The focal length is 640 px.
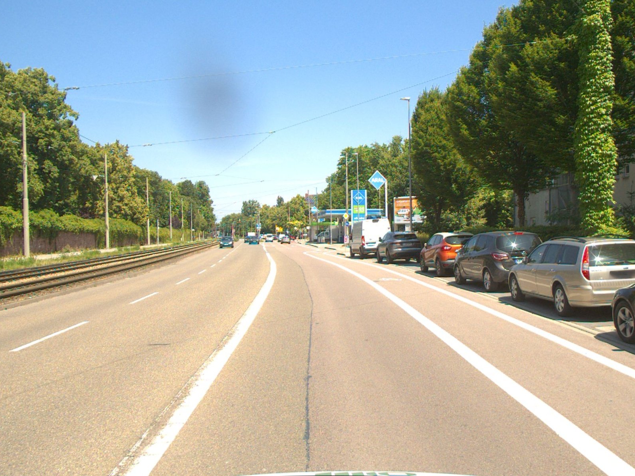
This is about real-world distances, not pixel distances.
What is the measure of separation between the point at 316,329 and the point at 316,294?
591 centimetres

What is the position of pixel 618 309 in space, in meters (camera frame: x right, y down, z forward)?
(4.73, 1.08, 9.97)

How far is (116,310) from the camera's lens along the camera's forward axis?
44.2 feet

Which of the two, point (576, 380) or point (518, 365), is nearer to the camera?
point (576, 380)

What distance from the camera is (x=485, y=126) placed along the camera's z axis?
26.9 metres

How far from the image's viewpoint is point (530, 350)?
354 inches

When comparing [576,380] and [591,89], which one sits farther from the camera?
[591,89]

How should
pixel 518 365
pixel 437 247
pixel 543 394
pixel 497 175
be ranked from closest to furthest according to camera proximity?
pixel 543 394, pixel 518 365, pixel 437 247, pixel 497 175

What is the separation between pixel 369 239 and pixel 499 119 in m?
20.0

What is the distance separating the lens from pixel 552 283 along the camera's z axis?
13.0 metres

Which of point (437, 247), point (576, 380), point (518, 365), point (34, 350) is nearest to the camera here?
point (576, 380)

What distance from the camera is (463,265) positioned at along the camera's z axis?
19.9 metres

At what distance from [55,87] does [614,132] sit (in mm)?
57256

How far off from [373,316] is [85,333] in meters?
5.13

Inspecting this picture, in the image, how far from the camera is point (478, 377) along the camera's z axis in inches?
280

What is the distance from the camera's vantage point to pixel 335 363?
765 centimetres

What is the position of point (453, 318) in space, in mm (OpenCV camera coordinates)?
(2620, 1475, 12273)

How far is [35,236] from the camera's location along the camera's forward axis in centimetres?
5023

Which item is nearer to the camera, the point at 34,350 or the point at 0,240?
the point at 34,350

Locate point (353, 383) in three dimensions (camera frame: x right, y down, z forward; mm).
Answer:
(378, 1443, 6655)

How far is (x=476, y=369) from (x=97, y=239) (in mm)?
68707

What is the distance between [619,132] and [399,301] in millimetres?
9968

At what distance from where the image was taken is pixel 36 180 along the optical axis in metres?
52.0
